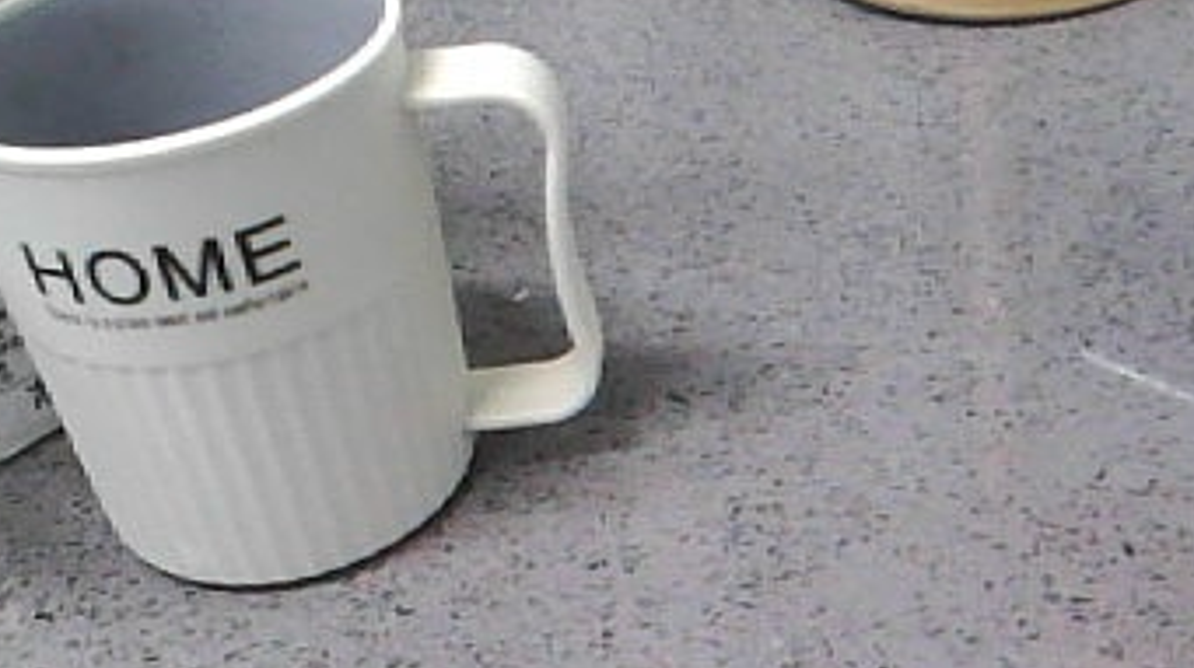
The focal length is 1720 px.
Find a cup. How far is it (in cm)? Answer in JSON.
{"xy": [176, 145], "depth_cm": 26.8}
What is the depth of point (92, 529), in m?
0.349
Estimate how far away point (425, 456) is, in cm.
32.9
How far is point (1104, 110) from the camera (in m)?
0.438
